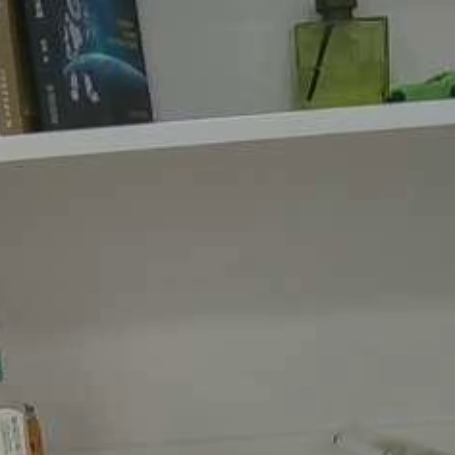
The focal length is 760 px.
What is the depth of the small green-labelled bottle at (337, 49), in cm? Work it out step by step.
Physical size: about 8.9 cm
Endpoints: (295, 49), (388, 49)
Apparent size = 388 - 295 = 93 px
Depth = focal length * physical size / apparent size = 760 * 8.9 / 93 = 72.7 cm
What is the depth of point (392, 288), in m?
0.820
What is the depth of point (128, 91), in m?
0.719
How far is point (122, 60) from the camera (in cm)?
71.6
